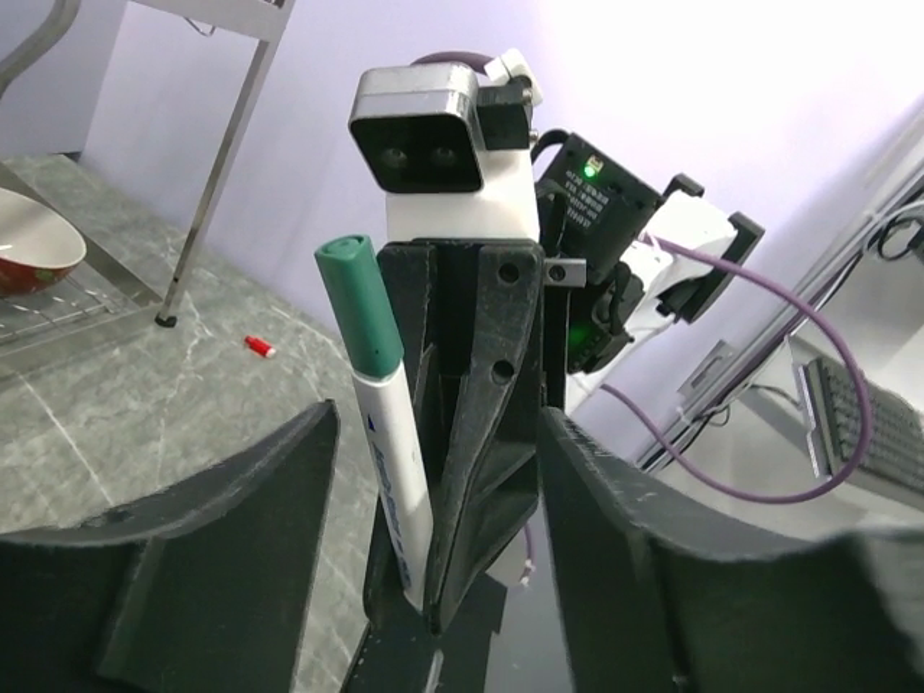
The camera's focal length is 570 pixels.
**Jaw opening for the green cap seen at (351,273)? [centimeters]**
Around 1.2 cm, I'd say.

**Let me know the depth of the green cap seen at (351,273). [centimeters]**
I'd say 11.3 cm.

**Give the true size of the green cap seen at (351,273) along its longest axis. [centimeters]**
Approximately 3.2 cm.

